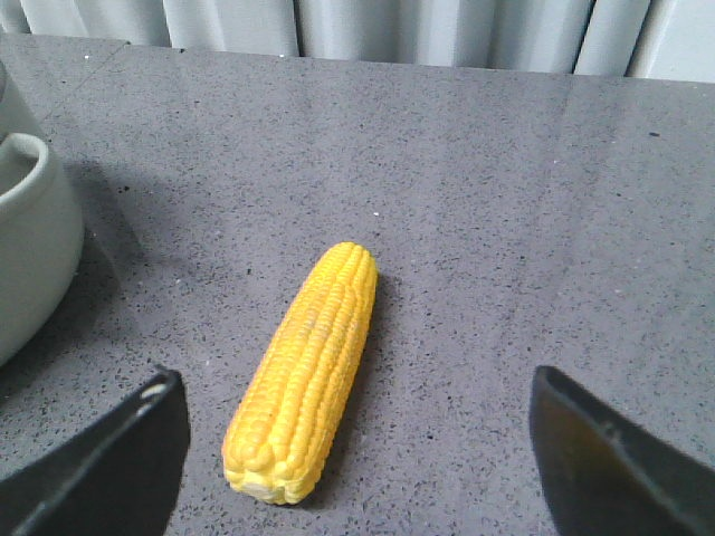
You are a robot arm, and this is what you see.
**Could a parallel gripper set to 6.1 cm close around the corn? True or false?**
true

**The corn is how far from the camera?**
approximately 26.7 cm

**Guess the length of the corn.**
approximately 15.4 cm

